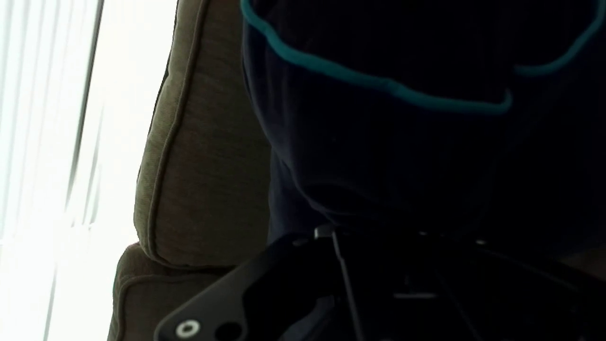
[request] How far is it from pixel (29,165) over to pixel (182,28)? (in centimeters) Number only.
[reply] 40.7
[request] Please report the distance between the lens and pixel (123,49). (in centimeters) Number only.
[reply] 61.4
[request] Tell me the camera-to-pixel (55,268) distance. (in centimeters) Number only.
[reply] 71.5
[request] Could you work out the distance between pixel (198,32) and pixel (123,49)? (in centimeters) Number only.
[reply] 27.9
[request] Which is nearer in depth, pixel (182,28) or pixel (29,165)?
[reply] pixel (182,28)
